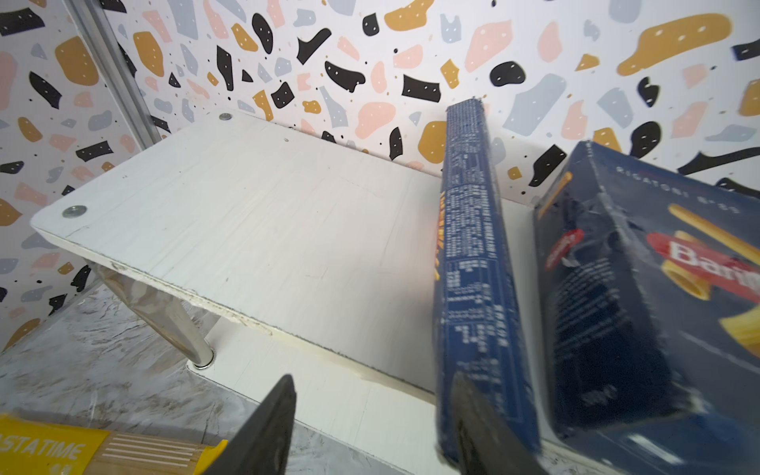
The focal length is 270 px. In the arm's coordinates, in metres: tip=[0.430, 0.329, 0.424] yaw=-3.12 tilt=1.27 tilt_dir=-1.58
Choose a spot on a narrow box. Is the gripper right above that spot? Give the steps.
Narrow box: at (473, 246)
Spot straight below the gripper: (358, 427)
Error right in the picture ≈ 0.054 m
Error up in the picture ≈ 0.065 m
Picture right, in the arm's axes = (cos(yaw), sin(yaw)) = (cos(-3.12), sin(-3.12)) = (-1.000, -0.022)
Picture up, in the arm's axes = (-sin(yaw), cos(yaw)) = (0.022, -1.000)
Move = error right × picture right + error up × picture up = 0.054 × (-1.000, -0.022) + 0.065 × (0.022, -1.000) = (-0.053, -0.066) m
Goal = tip + move = (0.430, 0.329) + (-0.053, -0.066) = (0.377, 0.263) m
Distance to move = √((-0.053)² + (-0.066)²) = 0.085 m
Lined up (within 0.02 m)? 0.085 ≥ 0.02, so no
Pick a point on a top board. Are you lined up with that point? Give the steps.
Top board: at (267, 230)
Spot straight below the gripper: (358, 427)
Error right in the picture ≈ -0.074 m
Error up in the picture ≈ 0.116 m
Picture right, in the arm's axes = (cos(yaw), sin(yaw)) = (cos(-3.12), sin(-3.12)) = (-1.000, -0.022)
Picture up, in the arm's axes = (-sin(yaw), cos(yaw)) = (0.022, -1.000)
Move = error right × picture right + error up × picture up = -0.074 × (-1.000, -0.022) + 0.116 × (0.022, -1.000) = (0.077, -0.114) m
Goal = tip + move = (0.430, 0.329) + (0.077, -0.114) = (0.507, 0.215) m
Distance to move = √(0.077² + (-0.114)²) = 0.138 m
Lined up (within 0.02 m)? 0.138 ≥ 0.02, so no
